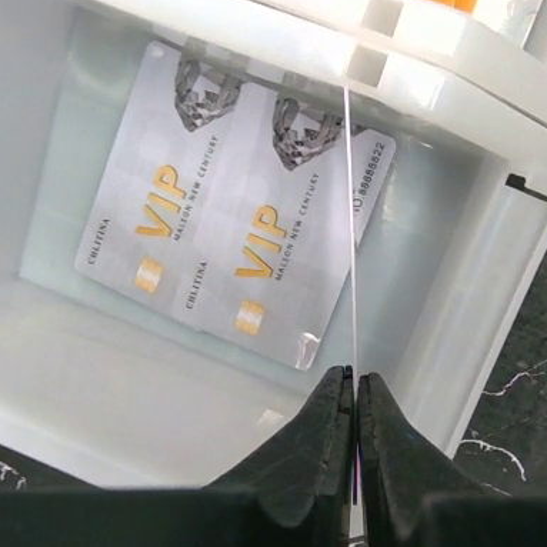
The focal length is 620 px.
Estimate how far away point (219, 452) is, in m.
0.167
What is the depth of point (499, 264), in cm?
16.5
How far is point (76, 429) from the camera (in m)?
0.157
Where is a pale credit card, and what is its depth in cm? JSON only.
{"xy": [217, 229], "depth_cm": 21.0}
